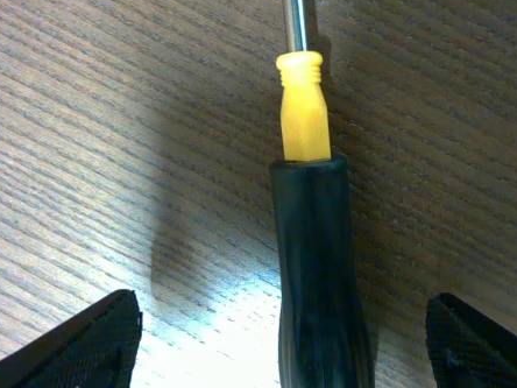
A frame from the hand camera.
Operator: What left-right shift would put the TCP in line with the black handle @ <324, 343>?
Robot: Maybe 0.010 m to the right.
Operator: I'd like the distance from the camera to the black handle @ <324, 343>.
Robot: 0.087 m or so.
